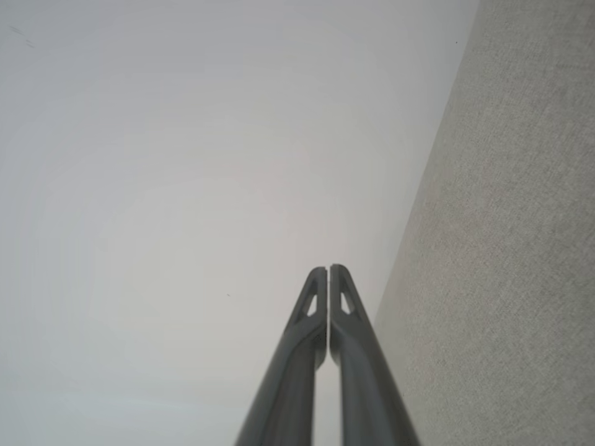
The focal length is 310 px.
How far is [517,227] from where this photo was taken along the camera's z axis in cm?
18.9

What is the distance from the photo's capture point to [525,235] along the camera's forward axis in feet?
0.594

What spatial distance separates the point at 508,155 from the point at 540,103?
0.126 ft

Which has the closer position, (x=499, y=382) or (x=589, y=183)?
(x=589, y=183)

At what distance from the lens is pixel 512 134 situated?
0.205m

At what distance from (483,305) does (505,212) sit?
71mm

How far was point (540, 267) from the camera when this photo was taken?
6.56 inches

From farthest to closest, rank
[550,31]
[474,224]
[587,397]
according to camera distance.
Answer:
[474,224] > [550,31] > [587,397]

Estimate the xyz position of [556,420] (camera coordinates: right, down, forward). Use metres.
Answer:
(0.138, 0.106, 0.148)

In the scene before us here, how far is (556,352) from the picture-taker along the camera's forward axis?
0.151 metres

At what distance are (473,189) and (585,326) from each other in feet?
0.449

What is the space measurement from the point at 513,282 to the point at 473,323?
0.182ft

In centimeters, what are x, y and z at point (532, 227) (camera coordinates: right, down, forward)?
(14.4, 0.3, 17.5)

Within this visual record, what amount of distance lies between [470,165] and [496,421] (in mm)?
197

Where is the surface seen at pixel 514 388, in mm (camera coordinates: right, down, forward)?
(135, 104, 178)

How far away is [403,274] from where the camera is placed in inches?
16.07

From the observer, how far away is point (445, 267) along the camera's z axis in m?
0.281

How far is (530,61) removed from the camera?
0.634 ft

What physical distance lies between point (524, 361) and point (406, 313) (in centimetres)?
20.7

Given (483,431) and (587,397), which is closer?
(587,397)

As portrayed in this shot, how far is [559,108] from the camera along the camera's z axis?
163 millimetres

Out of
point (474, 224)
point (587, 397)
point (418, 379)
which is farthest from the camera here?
point (418, 379)

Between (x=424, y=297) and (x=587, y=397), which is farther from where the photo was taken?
(x=424, y=297)
